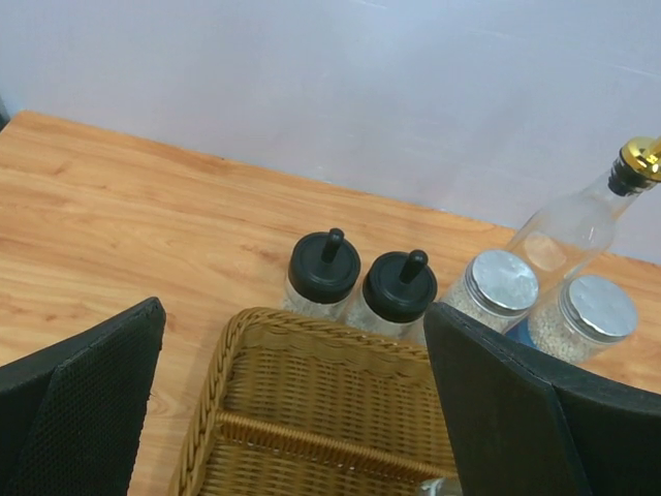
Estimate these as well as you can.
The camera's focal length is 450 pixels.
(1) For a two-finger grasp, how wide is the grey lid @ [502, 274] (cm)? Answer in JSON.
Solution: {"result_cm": 5.5}
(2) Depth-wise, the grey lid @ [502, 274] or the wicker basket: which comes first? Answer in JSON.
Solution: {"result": "grey lid"}
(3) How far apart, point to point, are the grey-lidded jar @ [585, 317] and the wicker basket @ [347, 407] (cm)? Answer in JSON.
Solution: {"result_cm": 21.7}
